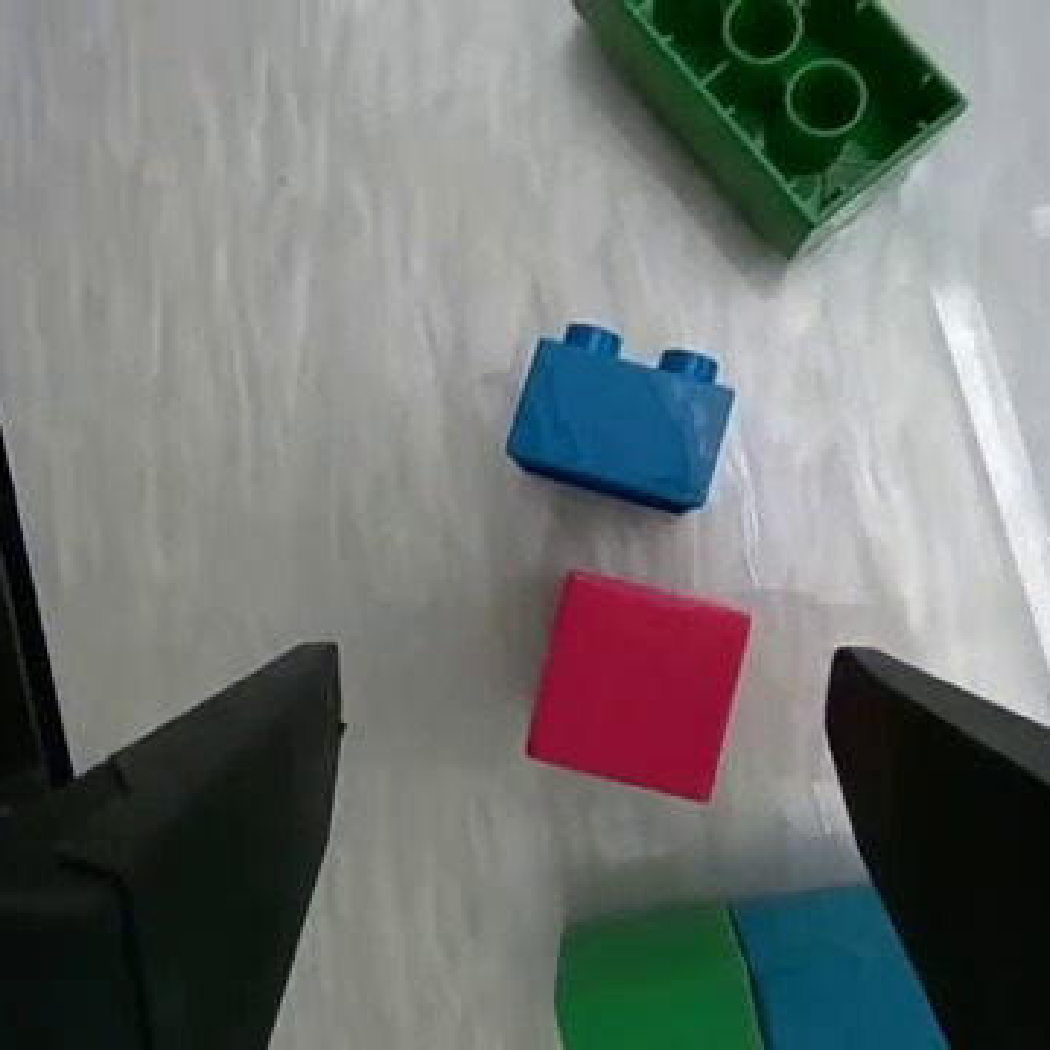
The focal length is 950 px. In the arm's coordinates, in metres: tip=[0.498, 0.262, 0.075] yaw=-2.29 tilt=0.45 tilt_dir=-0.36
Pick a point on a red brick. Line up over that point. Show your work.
Red brick: pixel (640, 686)
Going straight down, the gripper lands at: (618, 664)
Offset right in the image ~ 0.003 m
Offset up in the image ~ -0.004 m
Image right, in the arm's axes = (cos(yaw), sin(yaw)) = (cos(-2.29), sin(-2.29)) = (-0.659, -0.752)
Image up, in the arm's axes = (-sin(yaw), cos(yaw)) = (0.752, -0.659)
Move = offset right * image right + offset up * image up = 0.003 * (-0.659, -0.752) + (-0.004) * (0.752, -0.659) = (-0.005, 0.000) m
Goal = tip + move = (0.498, 0.262) + (-0.005, 0.000) = (0.493, 0.262) m
Length of the move = sqrt((-0.005)**2 + 0.000**2) = 0.005 m
Lined up to begin with (within 0.02 m)? 0.005 < 0.02, so yes
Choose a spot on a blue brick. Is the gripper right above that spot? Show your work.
Blue brick: pixel (622, 415)
Going straight down, the gripper lands at: (618, 664)
Offset right in the image ~ 0.001 m
Offset up in the image ~ 0.038 m
Image right, in the arm's axes = (cos(yaw), sin(yaw)) = (cos(-2.29), sin(-2.29)) = (-0.659, -0.752)
Image up, in the arm's axes = (-sin(yaw), cos(yaw)) = (0.752, -0.659)
Move = offset right * image right + offset up * image up = 0.001 * (-0.659, -0.752) + 0.038 * (0.752, -0.659) = (0.028, -0.026) m
Goal = tip + move = (0.498, 0.262) + (0.028, -0.026) = (0.526, 0.236) m
Length of the move = sqrt(0.028**2 + (-0.026)**2) = 0.038 m
Lined up (within 0.02 m)? 0.038 >= 0.02, so no
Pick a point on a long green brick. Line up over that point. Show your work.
Long green brick: pixel (777, 97)
Going straight down, the gripper lands at: (618, 664)
Offset right in the image ~ 0.027 m
Offset up in the image ~ 0.094 m
Image right, in the arm's axes = (cos(yaw), sin(yaw)) = (cos(-2.29), sin(-2.29)) = (-0.659, -0.752)
Image up, in the arm's axes = (-sin(yaw), cos(yaw)) = (0.752, -0.659)
Move = offset right * image right + offset up * image up = 0.027 * (-0.659, -0.752) + 0.094 * (0.752, -0.659) = (0.053, -0.082) m
Goal = tip + move = (0.498, 0.262) + (0.053, -0.082) = (0.551, 0.180) m
Length of the move = sqrt(0.053**2 + (-0.082)**2) = 0.098 m
Lined up to begin with (within 0.02 m)? 0.098 >= 0.02, so no
